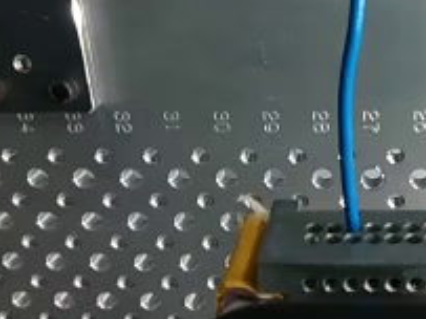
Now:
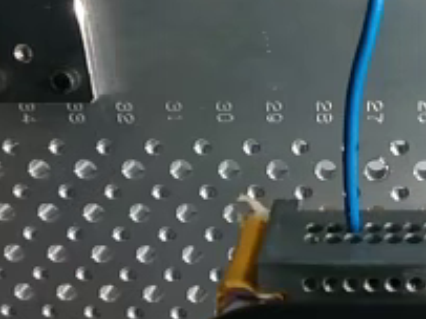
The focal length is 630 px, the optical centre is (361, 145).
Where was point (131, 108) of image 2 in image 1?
[128, 117]
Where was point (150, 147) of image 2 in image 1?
[147, 156]
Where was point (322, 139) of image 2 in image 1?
[318, 148]
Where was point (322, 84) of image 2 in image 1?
[317, 94]
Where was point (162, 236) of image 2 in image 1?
[160, 244]
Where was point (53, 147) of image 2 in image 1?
[52, 156]
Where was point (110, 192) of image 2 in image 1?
[108, 200]
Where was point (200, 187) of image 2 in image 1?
[198, 196]
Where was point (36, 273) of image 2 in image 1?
[34, 281]
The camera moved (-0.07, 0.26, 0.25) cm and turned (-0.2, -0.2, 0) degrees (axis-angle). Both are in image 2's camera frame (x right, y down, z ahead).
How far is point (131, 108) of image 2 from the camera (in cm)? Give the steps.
Same point in image 1: (128, 117)
Lens distortion: small
With the camera's turn undone = (128, 117) rotated by (0.2, 0.2, 0) degrees = (130, 115)
Parallax in y = 115 − 108 = 7 px, too small to triangulate
Depth by eye ≈ 25.2 cm
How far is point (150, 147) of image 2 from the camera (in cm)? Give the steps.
Same point in image 1: (147, 156)
Lens distortion: small
With the camera's turn undone = (147, 156) rotated by (0.2, 0.2, 0) degrees = (149, 154)
Parallax in y = 154 − 147 = 7 px, too small to triangulate
Depth by eye ≈ 25.8 cm
